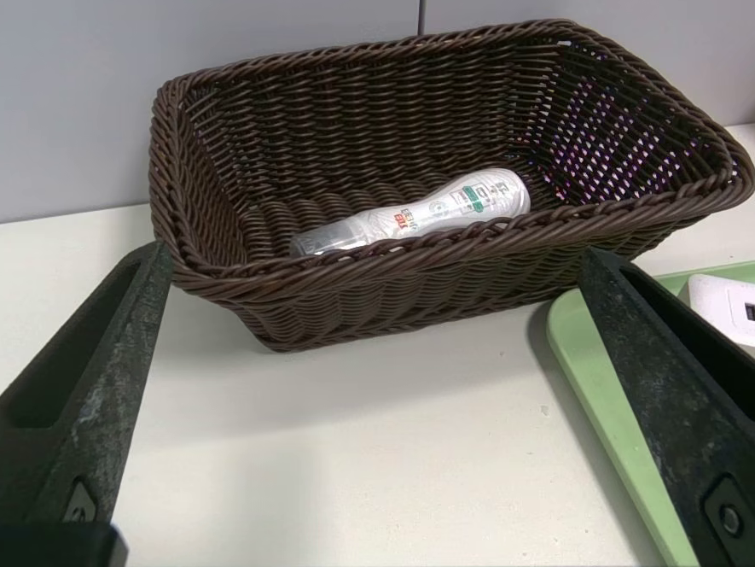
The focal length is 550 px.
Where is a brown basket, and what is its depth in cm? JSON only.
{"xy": [303, 137], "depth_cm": 39.1}
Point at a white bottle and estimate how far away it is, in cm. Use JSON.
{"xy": [485, 195], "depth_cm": 34.0}
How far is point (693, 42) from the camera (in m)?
0.415
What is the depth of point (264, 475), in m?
0.277
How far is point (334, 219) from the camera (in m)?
0.394
